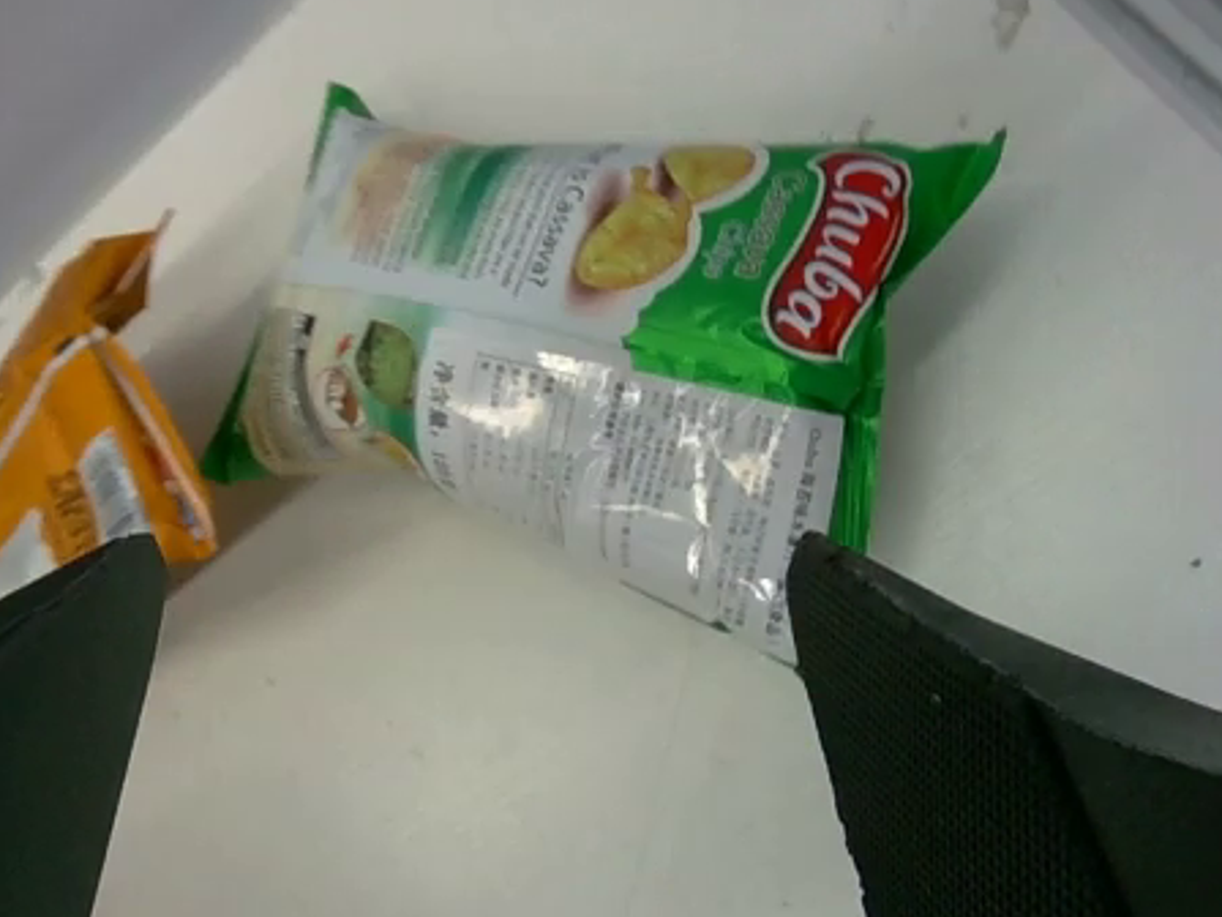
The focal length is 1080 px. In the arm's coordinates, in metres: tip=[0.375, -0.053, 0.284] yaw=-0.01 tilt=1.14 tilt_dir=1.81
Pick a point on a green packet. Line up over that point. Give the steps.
Green packet: at (615, 345)
Going straight down, the gripper lands at: (763, 584)
Offset right in the picture ≈ -0.037 m
Offset up in the picture ≈ 0.071 m
Picture right, in the arm's axes = (cos(yaw), sin(yaw)) = (cos(-0.01), sin(-0.01)) = (1.000, -0.010)
Picture up, in the arm's axes = (-sin(yaw), cos(yaw)) = (0.010, 1.000)
Move = offset right × picture right + offset up × picture up = -0.037 × (1.000, -0.010) + 0.071 × (0.010, 1.000) = (-0.036, 0.071) m
Target = tip + move = (0.375, -0.053) + (-0.036, 0.071) = (0.339, 0.018) m
Length of the move = √((-0.036)² + 0.071²) = 0.080 m
Lined up before moving (within 0.02 m)? 0.080 ≥ 0.02, so no
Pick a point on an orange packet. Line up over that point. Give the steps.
Orange packet: at (64, 459)
Going straight down, the gripper lands at: (763, 584)
Offset right in the picture ≈ -0.250 m
Offset up in the picture ≈ 0.048 m
Picture right, in the arm's axes = (cos(yaw), sin(yaw)) = (cos(-0.01), sin(-0.01)) = (1.000, -0.010)
Picture up, in the arm's axes = (-sin(yaw), cos(yaw)) = (0.010, 1.000)
Move = offset right × picture right + offset up × picture up = -0.250 × (1.000, -0.010) + 0.048 × (0.010, 1.000) = (-0.250, 0.051) m
Target = tip + move = (0.375, -0.053) + (-0.250, 0.051) = (0.125, -0.002) m
Length of the move = √((-0.250)² + 0.051²) = 0.255 m
Lined up before moving (within 0.02 m)? 0.255 ≥ 0.02, so no
